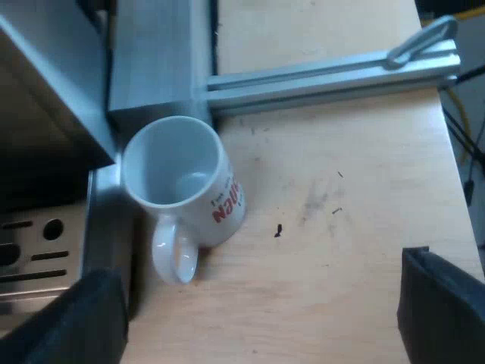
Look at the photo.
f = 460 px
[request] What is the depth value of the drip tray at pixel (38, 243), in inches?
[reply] 15.5 inches
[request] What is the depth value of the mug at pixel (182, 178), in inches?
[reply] 16.9 inches
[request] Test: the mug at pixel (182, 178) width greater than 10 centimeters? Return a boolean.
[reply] False
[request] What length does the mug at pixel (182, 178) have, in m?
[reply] 0.119 meters
